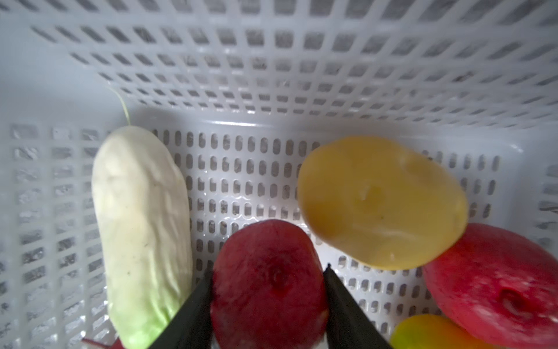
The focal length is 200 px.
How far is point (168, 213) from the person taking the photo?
0.122 metres

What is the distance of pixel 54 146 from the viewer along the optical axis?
108 millimetres

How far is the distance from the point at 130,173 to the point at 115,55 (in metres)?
0.057

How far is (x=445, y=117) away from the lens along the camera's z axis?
11.3 cm

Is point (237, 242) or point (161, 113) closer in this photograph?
point (237, 242)

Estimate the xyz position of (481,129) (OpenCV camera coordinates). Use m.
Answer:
(0.134, -0.023, 0.123)

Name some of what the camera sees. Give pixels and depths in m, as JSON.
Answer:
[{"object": "radish", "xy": [141, 226], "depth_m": 0.112}, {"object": "lemon", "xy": [379, 202], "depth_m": 0.091}, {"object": "strawberry", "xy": [265, 301], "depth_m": 0.071}]

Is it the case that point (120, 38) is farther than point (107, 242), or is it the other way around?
point (107, 242)

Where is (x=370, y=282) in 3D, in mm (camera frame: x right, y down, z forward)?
(79, 83, 152)

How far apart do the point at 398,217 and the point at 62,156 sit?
0.601 ft

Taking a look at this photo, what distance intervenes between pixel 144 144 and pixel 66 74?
45mm

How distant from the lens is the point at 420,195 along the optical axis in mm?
90

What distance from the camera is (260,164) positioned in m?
0.148

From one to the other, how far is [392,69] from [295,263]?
3.22 inches

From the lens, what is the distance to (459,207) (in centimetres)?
9.4

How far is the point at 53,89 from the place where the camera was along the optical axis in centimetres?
9.9

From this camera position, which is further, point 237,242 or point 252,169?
point 252,169

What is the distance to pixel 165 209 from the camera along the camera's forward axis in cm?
12.1
